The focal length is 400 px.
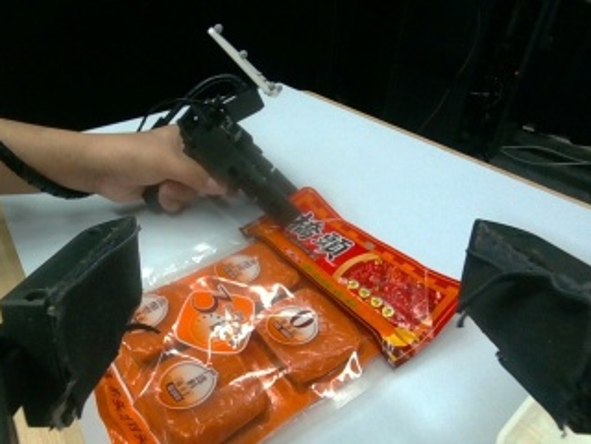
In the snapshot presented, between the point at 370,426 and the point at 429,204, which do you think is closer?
the point at 370,426

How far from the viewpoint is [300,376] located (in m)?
0.251

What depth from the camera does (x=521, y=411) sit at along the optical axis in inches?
10.11

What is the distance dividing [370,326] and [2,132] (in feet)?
1.121

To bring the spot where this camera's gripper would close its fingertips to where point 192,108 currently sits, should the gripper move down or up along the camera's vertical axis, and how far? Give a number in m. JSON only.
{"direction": "up", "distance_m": 0.104}

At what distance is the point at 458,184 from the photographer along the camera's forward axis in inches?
18.90

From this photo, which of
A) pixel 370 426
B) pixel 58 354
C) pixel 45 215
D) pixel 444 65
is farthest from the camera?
pixel 444 65

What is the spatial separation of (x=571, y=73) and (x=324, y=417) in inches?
87.96

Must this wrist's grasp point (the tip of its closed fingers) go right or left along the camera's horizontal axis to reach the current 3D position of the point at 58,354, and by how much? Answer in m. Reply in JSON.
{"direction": "left", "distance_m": 0.037}

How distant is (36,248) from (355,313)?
294 millimetres

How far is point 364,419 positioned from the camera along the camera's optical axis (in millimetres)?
247

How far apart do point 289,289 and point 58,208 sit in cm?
27.6

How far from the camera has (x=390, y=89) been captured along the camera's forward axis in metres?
1.580

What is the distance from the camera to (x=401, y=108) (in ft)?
5.309

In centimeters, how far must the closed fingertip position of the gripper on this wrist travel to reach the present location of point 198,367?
16.4

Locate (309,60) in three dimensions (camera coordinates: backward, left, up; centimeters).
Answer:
(-167.0, -5.4, 67.0)

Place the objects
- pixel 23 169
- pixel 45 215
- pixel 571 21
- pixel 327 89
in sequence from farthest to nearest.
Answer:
1. pixel 571 21
2. pixel 327 89
3. pixel 45 215
4. pixel 23 169

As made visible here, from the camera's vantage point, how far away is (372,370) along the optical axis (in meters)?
0.275

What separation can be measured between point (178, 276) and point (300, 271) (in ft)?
0.340

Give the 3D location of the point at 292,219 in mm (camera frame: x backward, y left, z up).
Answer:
(-370, 3, 3)

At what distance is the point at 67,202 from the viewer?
41.6 cm

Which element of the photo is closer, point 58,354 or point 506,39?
point 58,354

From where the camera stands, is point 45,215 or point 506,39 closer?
point 45,215

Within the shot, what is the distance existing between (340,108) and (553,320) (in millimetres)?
621

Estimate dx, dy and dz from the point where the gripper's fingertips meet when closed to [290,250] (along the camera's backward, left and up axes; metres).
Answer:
(-0.237, 0.003, -0.018)

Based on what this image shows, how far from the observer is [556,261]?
7.9cm

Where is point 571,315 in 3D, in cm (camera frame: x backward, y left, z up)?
(-7.1, -4.6, -1.6)
